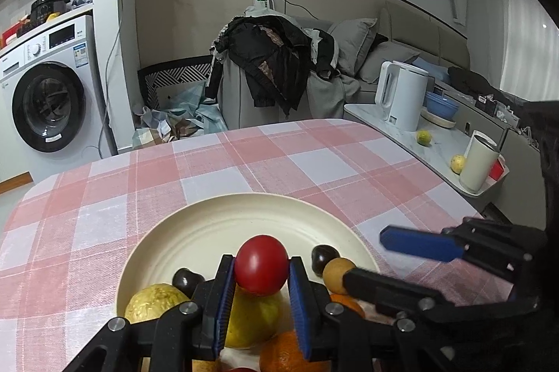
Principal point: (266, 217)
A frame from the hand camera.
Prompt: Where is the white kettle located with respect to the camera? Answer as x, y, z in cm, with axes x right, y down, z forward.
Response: (45.4, -34.9, 62.7)

